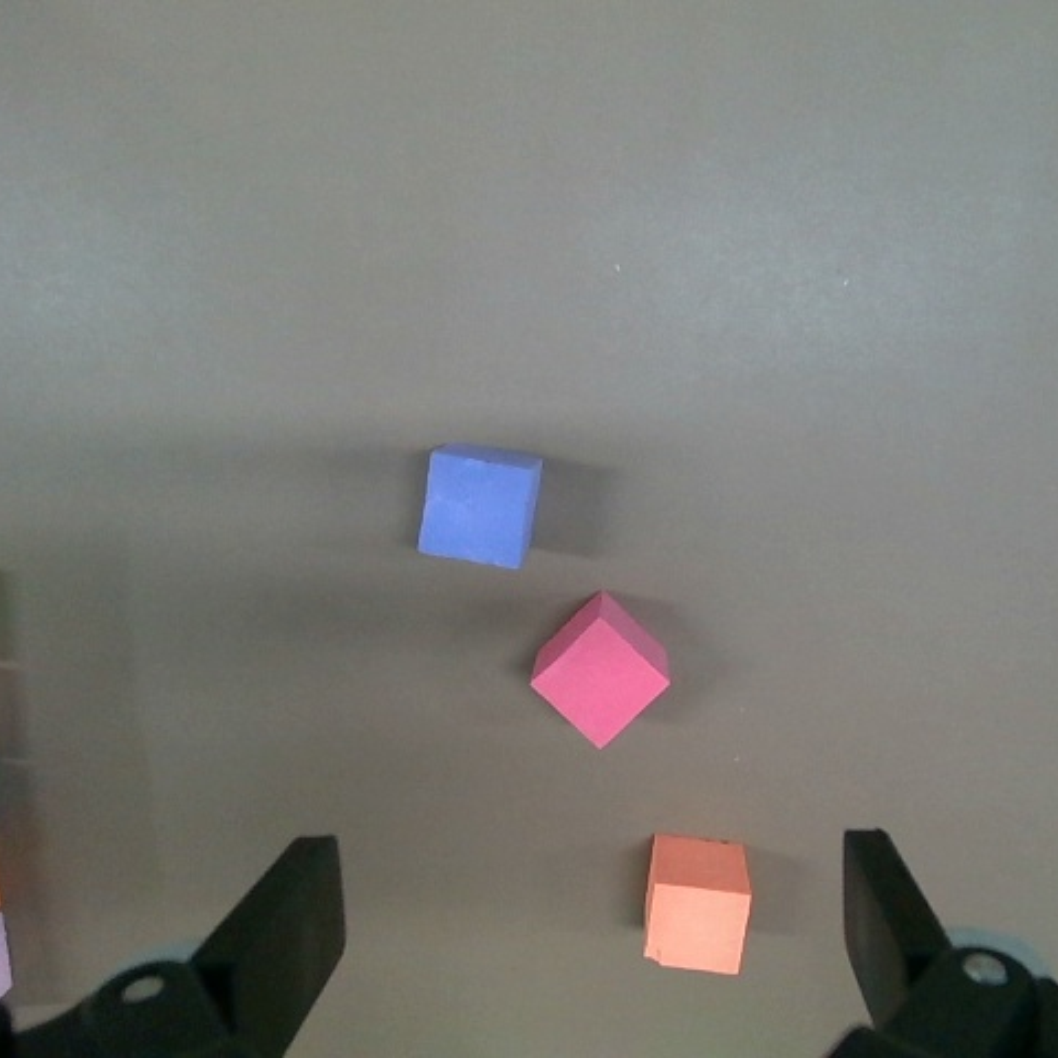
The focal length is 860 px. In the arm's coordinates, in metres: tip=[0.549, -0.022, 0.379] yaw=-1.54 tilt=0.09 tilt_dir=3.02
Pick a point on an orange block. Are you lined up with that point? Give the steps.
Orange block: pixel (697, 887)
Spot straight below the gripper: (635, 506)
Gap right in the image: about 0.036 m
Gap up in the image: about -0.235 m
Image right, in the arm's axes = (cos(yaw), sin(yaw)) = (cos(-1.54), sin(-1.54)) = (0.031, -1.000)
Image up, in the arm's axes = (-sin(yaw), cos(yaw)) = (1.000, 0.031)
Move = gap right * image right + gap up * image up = 0.036 * (0.031, -1.000) + (-0.235) * (1.000, 0.031) = (-0.234, -0.043) m
New position = tip + move = (0.549, -0.022) + (-0.234, -0.043) = (0.315, -0.065) m
Length of the move = sqrt((-0.234)^2 + (-0.043)^2) = 0.238 m
Lined up (within 0.02 m)? 0.238 >= 0.02, so no
